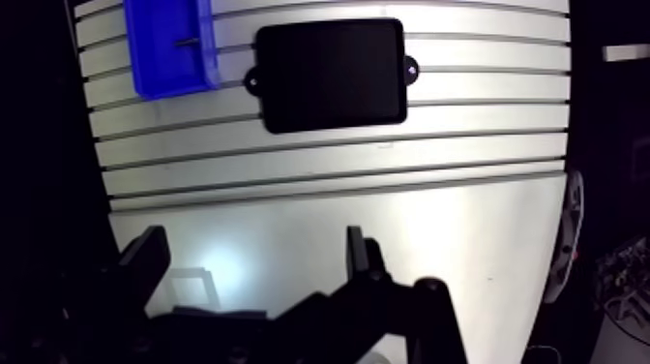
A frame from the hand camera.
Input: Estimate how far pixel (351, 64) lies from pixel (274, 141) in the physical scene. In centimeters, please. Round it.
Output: About 16 cm apart.
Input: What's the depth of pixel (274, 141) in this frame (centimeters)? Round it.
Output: Roughly 53 cm from the viewpoint.
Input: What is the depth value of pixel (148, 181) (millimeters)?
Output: Roughly 542 mm from the viewpoint.
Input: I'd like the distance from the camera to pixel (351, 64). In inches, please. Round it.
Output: It's about 19 in away.
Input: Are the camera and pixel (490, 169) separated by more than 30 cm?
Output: Yep.
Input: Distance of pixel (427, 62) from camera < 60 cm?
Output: Yep.
